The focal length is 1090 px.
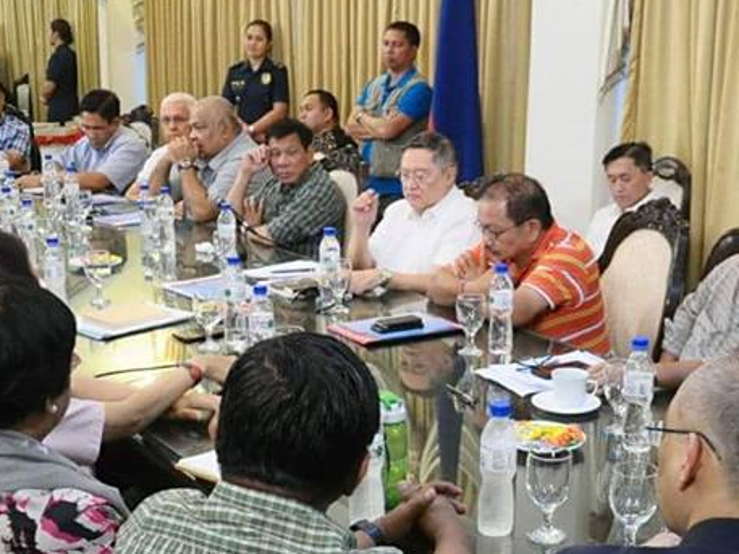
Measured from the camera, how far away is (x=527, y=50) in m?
5.50

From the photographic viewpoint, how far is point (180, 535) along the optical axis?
122 cm

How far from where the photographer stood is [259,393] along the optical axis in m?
1.31

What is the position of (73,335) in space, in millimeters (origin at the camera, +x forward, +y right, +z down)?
(1766, -477, 95)

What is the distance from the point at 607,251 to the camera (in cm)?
362

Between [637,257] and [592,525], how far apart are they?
179 cm

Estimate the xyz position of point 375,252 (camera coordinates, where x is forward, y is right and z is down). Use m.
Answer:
(3.93, 0.02, -0.09)

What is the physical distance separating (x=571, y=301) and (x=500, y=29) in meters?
2.88

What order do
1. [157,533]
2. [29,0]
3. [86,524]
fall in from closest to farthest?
[157,533]
[86,524]
[29,0]

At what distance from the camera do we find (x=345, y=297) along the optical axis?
10.9 ft

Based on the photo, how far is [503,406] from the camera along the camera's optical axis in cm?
189

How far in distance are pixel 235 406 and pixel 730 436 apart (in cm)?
60

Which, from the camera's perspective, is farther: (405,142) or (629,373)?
(405,142)

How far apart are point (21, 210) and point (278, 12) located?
3.27 m

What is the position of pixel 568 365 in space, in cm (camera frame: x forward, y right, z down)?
(256, 47, 21)

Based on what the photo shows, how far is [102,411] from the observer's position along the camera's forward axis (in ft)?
7.12

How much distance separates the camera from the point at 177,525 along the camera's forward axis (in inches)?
48.5

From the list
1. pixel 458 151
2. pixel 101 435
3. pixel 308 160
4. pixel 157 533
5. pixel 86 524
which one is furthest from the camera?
pixel 458 151

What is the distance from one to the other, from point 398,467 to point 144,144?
4211mm

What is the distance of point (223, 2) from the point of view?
26.0 ft

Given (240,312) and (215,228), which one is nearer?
(240,312)

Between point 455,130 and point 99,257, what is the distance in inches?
80.6

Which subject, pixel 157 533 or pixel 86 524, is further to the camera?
pixel 86 524
